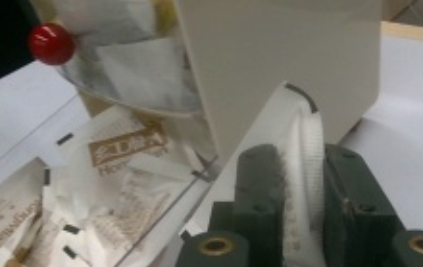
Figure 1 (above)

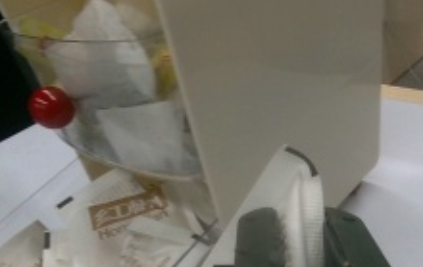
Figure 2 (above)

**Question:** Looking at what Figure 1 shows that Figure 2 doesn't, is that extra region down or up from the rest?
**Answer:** down

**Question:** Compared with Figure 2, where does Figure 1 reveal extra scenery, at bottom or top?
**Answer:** bottom

